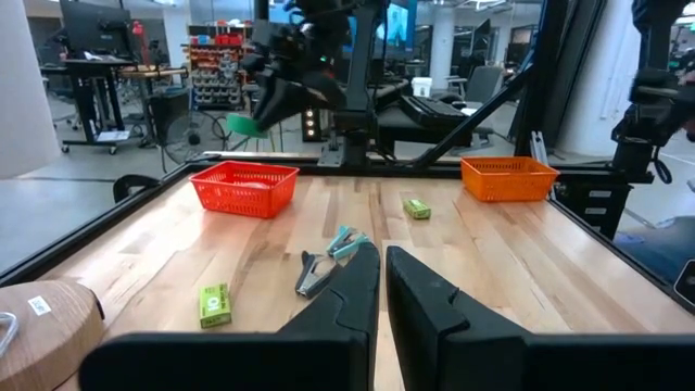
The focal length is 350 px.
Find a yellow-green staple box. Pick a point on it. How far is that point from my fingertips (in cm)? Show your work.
Where the fingertips would meet: pixel (383, 260), depth ≈ 11.0 cm
Yellow-green staple box: pixel (215, 305), depth ≈ 34.1 cm
Forward = object depth − fingertip depth = 34.1 − 11.0 = 23.1 cm
Right of the fingertips ≈ -14.1 cm
Down from the fingertips ≈ 8.5 cm
Straight-line distance = √(forward² + right² + down²) = √(23.1² + (-14.1)² + 8.5²) = 28.4 cm
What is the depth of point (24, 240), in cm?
184.6
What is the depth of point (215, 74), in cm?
334.3
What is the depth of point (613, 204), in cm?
78.5
